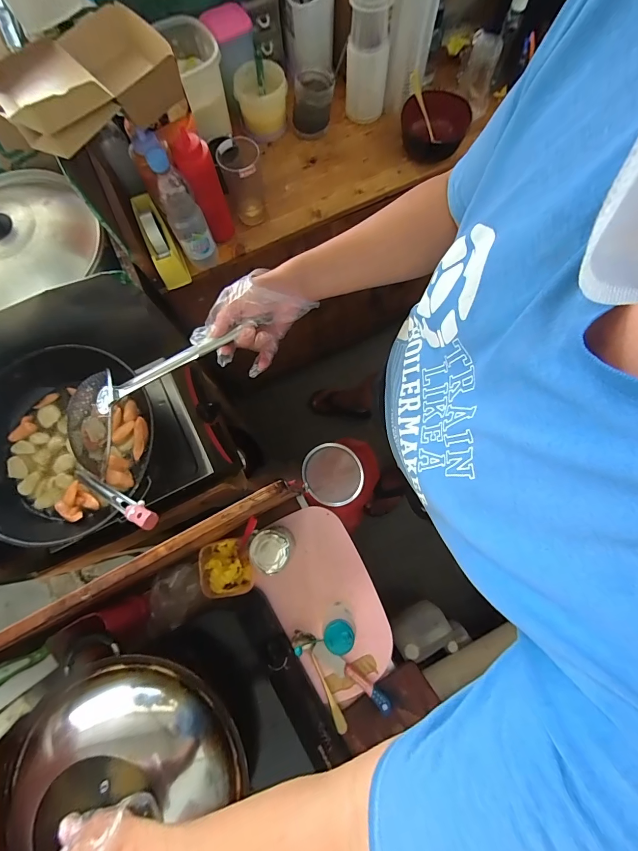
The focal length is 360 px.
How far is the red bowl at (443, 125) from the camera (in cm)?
81.3
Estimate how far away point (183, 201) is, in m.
0.649
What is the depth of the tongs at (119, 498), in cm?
57.2
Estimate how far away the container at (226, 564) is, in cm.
67.2
